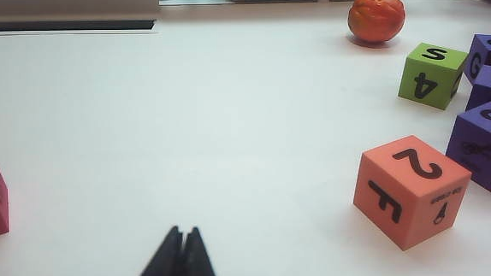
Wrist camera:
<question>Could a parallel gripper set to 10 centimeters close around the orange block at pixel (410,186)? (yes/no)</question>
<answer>yes</answer>
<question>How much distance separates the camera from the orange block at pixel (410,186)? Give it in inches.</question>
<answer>Somewhere near 9.9 inches.</answer>
